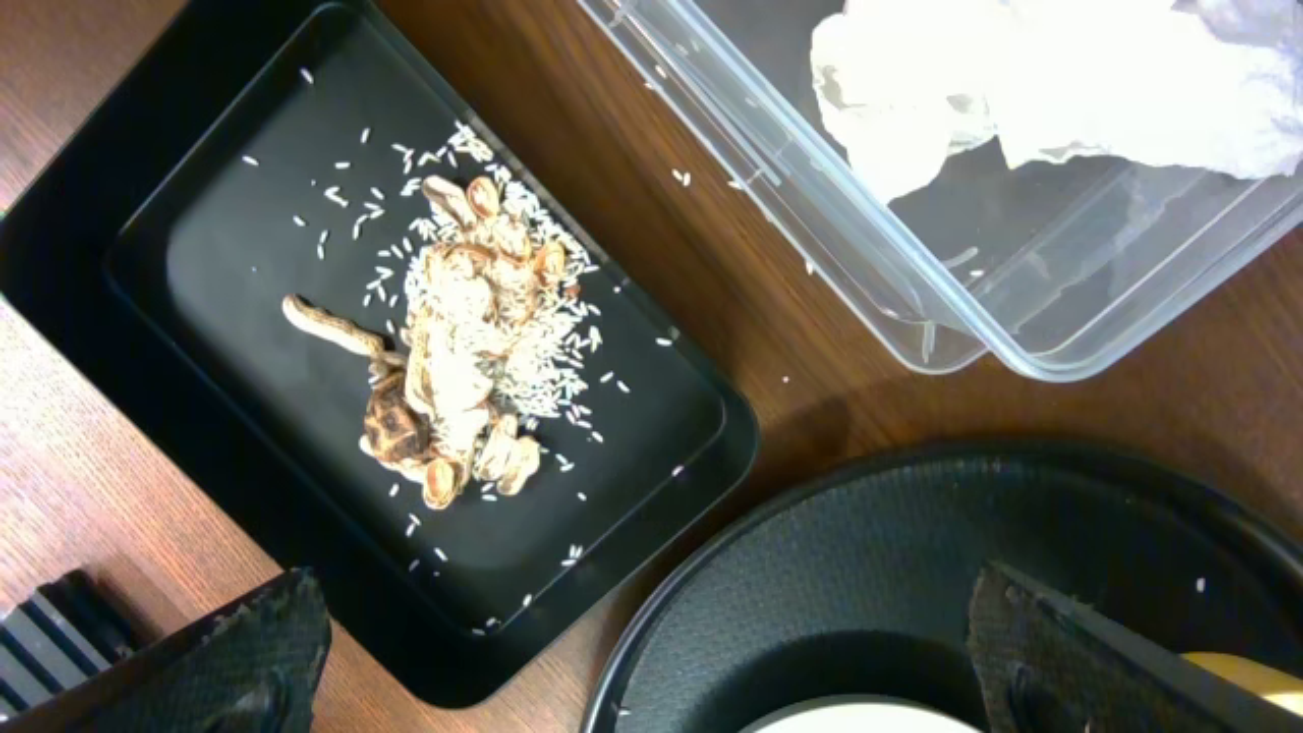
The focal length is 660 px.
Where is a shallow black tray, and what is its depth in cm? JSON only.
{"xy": [155, 251], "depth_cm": 29.1}
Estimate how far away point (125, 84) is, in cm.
24.3
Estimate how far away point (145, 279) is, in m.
0.293
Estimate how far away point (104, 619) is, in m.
0.314
